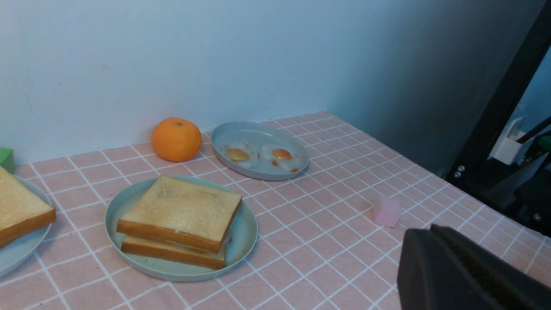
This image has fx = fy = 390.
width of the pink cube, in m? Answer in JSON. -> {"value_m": 0.044}
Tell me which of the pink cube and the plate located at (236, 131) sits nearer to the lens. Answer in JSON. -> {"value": "pink cube"}
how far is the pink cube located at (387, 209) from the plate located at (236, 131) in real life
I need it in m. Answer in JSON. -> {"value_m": 0.320}
